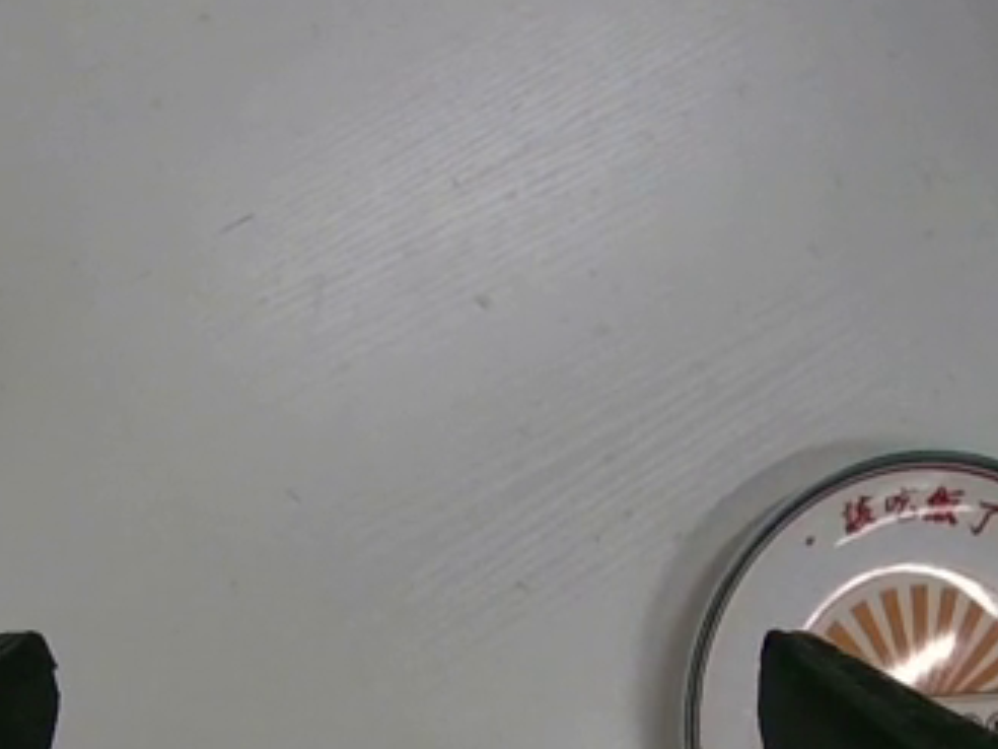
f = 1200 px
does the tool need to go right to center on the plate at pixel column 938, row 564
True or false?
True.
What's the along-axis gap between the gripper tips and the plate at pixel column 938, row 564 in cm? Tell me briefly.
17.0cm.
